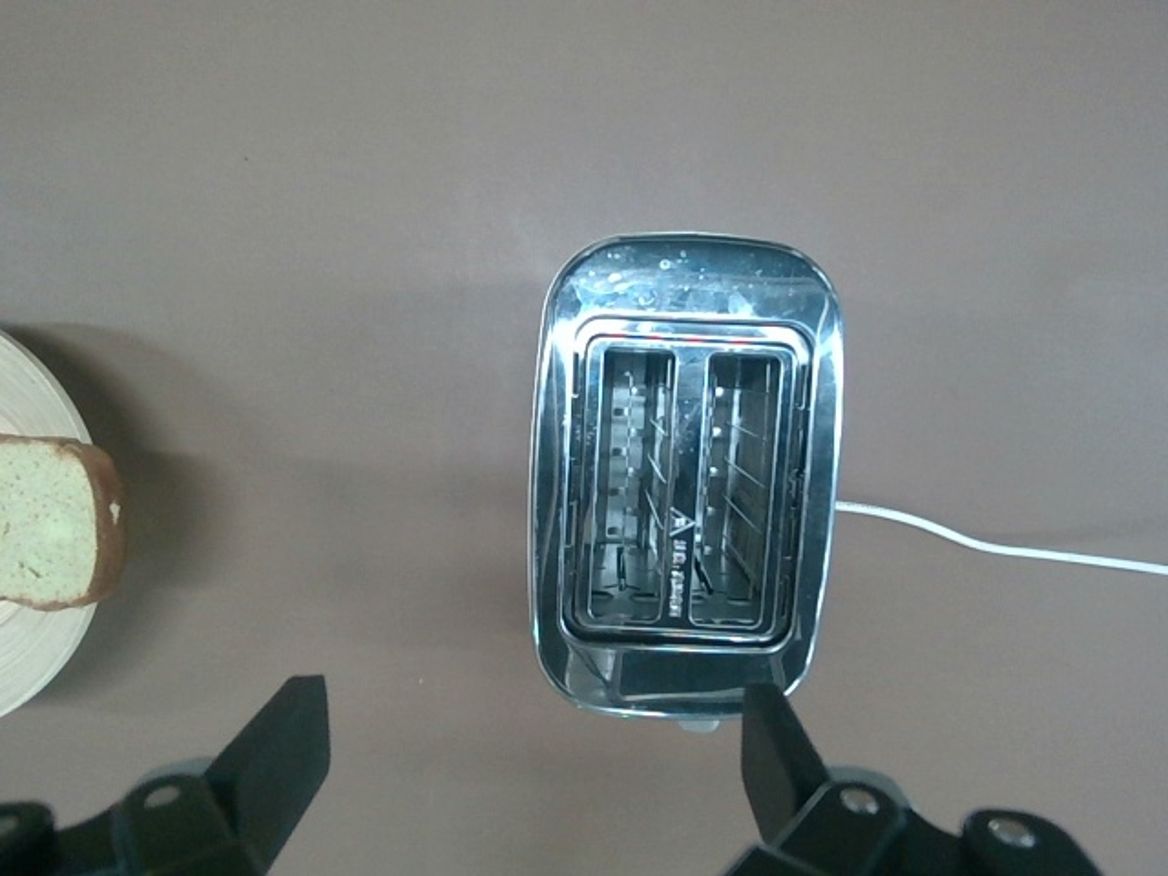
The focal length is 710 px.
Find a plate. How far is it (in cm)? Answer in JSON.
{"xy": [28, 668], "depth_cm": 54.0}
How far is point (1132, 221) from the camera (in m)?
0.510
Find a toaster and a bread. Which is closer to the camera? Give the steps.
Toaster: pixel (687, 491), depth ≈ 35.8 cm
Bread: pixel (53, 522), depth ≈ 50.4 cm
Comparison: 35.8 < 50.4
Closer: toaster
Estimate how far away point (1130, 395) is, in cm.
52.3
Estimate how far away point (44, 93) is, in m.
0.515
